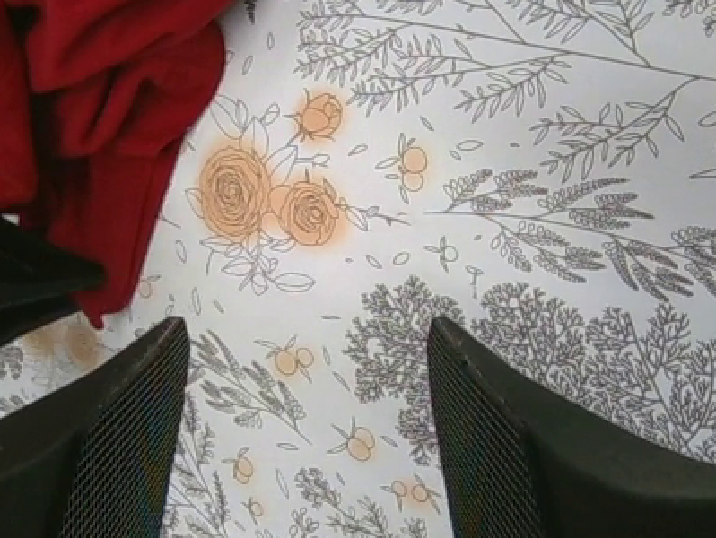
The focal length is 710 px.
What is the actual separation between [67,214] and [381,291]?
0.591 feet

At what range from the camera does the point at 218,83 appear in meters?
0.301

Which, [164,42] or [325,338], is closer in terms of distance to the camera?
[164,42]

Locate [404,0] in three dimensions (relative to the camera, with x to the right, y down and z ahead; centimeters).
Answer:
(1.7, -9.7, 25.2)

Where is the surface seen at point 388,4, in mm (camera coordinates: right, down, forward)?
(11, -97, 256)

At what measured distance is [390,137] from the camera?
0.867ft

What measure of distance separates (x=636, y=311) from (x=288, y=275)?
0.449 feet

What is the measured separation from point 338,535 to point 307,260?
0.120 m

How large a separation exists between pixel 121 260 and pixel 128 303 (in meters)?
0.023

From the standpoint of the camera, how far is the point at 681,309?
22.4 cm

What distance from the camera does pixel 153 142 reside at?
1.026ft

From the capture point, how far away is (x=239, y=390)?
32.4 cm

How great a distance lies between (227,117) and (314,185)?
0.177 ft

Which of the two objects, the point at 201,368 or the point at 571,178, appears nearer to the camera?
the point at 571,178

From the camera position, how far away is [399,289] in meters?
0.273

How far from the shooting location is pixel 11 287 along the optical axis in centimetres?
30.6

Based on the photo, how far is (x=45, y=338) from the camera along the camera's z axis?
395mm

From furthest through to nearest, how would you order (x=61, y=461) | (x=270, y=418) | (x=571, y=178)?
(x=270, y=418), (x=571, y=178), (x=61, y=461)

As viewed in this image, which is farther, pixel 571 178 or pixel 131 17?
pixel 131 17

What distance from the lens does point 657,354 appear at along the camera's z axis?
23.0 centimetres

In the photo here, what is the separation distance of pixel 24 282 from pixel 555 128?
0.779 ft

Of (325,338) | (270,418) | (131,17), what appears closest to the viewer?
(131,17)

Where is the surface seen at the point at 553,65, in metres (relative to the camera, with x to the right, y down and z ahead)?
(0.063, -0.066, 0.230)
